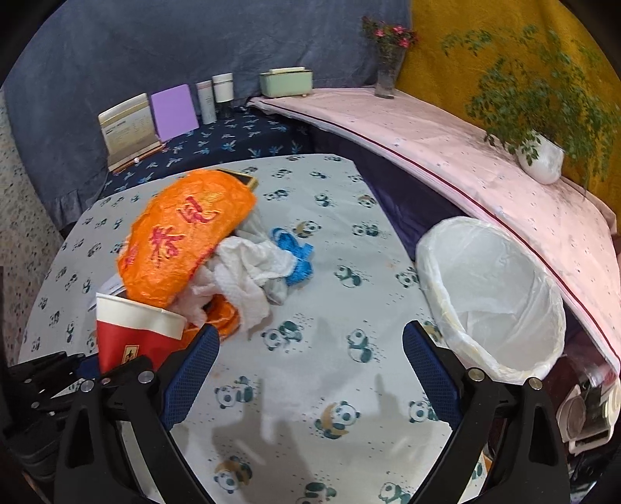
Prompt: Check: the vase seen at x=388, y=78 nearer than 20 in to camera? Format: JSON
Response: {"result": false}

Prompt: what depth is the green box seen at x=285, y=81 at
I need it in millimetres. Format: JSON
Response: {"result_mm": 714}

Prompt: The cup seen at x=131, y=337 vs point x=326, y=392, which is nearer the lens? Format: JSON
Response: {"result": "cup seen at x=131, y=337"}

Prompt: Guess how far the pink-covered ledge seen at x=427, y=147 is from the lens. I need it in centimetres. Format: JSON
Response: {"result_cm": 41.7}

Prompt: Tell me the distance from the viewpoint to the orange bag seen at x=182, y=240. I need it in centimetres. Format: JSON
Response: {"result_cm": 17.3}

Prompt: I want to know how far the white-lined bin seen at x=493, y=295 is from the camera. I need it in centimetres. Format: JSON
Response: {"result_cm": 34.7}

